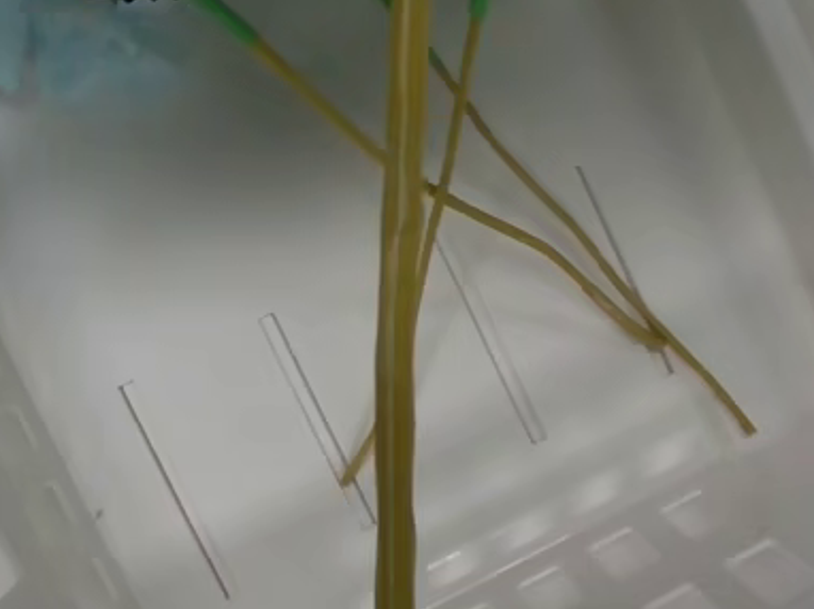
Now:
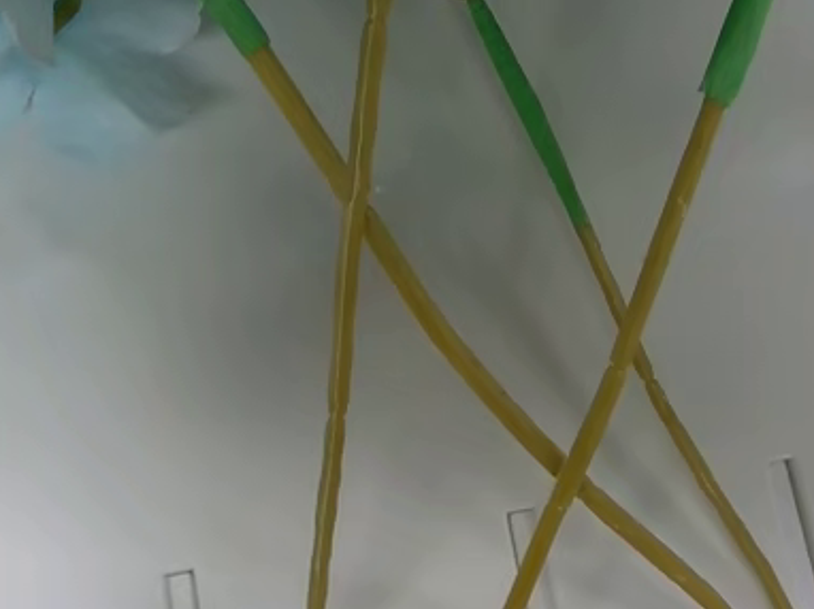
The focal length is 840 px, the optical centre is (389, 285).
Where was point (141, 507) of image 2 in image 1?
[232, 286]
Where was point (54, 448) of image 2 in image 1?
[172, 268]
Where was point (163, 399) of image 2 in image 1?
[223, 225]
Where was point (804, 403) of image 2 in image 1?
[579, 131]
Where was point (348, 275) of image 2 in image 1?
[307, 125]
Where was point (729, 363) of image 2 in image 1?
[533, 118]
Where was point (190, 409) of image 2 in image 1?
[241, 226]
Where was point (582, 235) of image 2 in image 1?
[435, 65]
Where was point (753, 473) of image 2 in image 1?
[558, 177]
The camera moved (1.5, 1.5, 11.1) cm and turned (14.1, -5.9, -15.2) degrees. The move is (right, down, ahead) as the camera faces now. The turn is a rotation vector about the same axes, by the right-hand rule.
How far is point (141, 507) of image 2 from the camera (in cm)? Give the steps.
In image 1: (232, 286)
Lens distortion: small
Corrected for the turn = (232, 286) rotated by (-14.1, 5.9, 15.2) degrees = (294, 462)
Shift in x = 294 - 141 = 153 px
Pixels from centre = 294 - 389 = -95 px
Depth = (focal length * move right - pixels from centre * move ahead) / shift = (840 * 1.5 - (-95) * 11.1) / 153 = (1260 - (-1054.5)) / 153 = 2314.5 / 153 = 15.1 cm
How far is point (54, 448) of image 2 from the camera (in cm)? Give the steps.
In image 1: (172, 268)
Lens distortion: small
Corrected for the turn = (172, 268) rotated by (-14.1, 5.9, 15.2) degrees = (243, 428)
Shift in x = 243 - 54 = 189 px
Pixels from centre = 243 - 389 = -146 px
Depth = (focal length * move right - pixels from centre * move ahead) / shift = (840 * 1.5 - (-146) * 11.1) / 189 = (1260 - (-1620.6)) / 189 = 2880.6 / 189 = 15.2 cm
